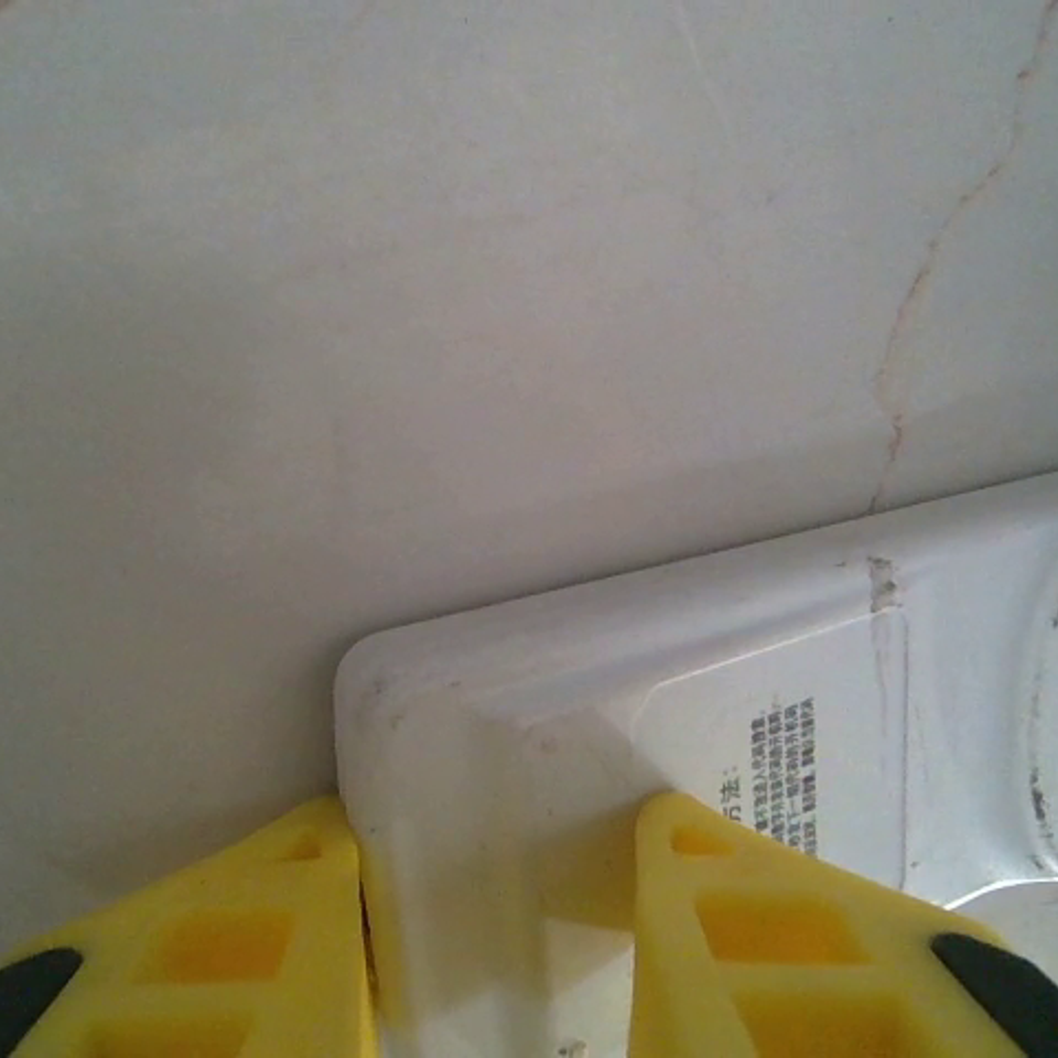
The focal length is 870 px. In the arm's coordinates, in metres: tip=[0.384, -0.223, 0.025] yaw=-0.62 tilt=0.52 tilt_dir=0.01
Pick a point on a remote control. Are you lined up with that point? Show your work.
Remote control: pixel (666, 662)
Spot straight below the gripper: (505, 850)
Error right in the image ≈ 0.012 m
Error up in the image ≈ 0.023 m
Image right, in the arm's axes = (cos(yaw), sin(yaw)) = (cos(-0.62), sin(-0.62)) = (0.814, -0.581)
Image up, in the arm's axes = (-sin(yaw), cos(yaw)) = (0.581, 0.814)
Move = error right × image right + error up × image up = 0.012 × (0.814, -0.581) + 0.023 × (0.581, 0.814) = (0.023, 0.012) m
Goal = tip + move = (0.384, -0.223) + (0.023, 0.012) = (0.407, -0.211) m
Distance to move = √(0.023² + 0.012²) = 0.026 m
Lined up (within 0.02 m)? 0.026 ≥ 0.02, so no
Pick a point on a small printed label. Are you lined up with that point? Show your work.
Small printed label: pixel (781, 772)
Spot straight below the gripper: (505, 850)
Error right in the image ≈ 0.027 m
Error up in the image ≈ 0.008 m
Image right, in the arm's axes = (cos(yaw), sin(yaw)) = (cos(-0.62), sin(-0.62)) = (0.814, -0.581)
Image up, in the arm's axes = (-sin(yaw), cos(yaw)) = (0.581, 0.814)
Move = error right × image right + error up × image up = 0.027 × (0.814, -0.581) + 0.008 × (0.581, 0.814) = (0.027, -0.009) m
Goal = tip + move = (0.384, -0.223) + (0.027, -0.009) = (0.411, -0.232) m
Distance to move = √(0.027² + (-0.009)²) = 0.028 m
Lined up (within 0.02 m)? 0.028 ≥ 0.02, so no
